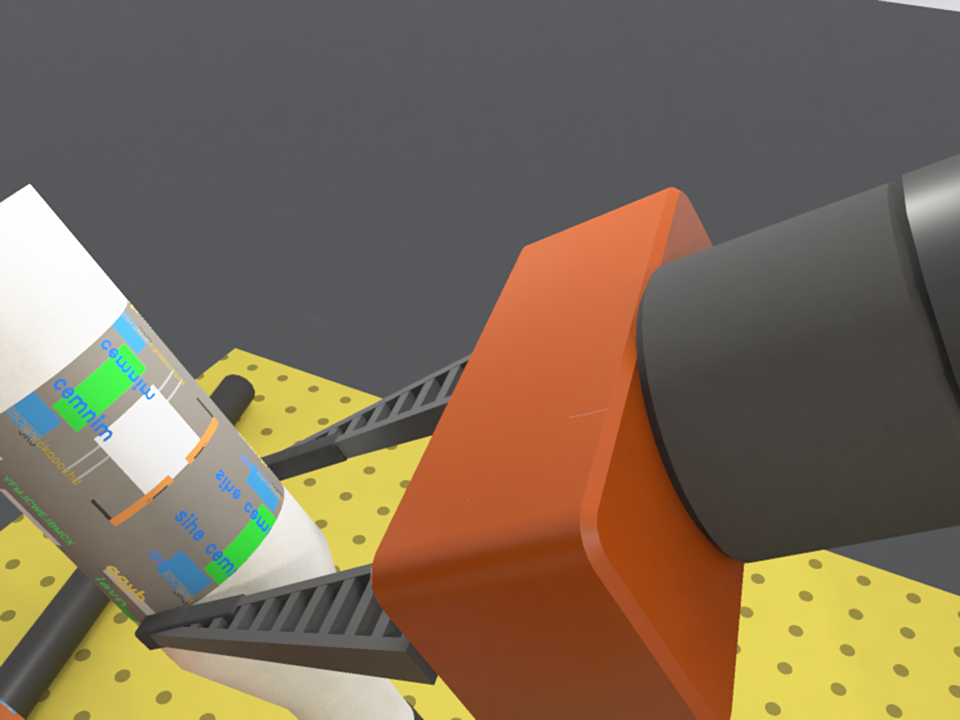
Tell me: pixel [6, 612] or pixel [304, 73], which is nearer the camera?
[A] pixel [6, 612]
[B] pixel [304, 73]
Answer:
[A]
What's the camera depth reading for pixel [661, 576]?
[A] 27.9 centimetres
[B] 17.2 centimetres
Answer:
[B]
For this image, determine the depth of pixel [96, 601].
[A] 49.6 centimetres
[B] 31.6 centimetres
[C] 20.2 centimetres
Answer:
[A]
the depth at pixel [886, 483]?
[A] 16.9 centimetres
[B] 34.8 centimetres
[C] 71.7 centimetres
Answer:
[A]
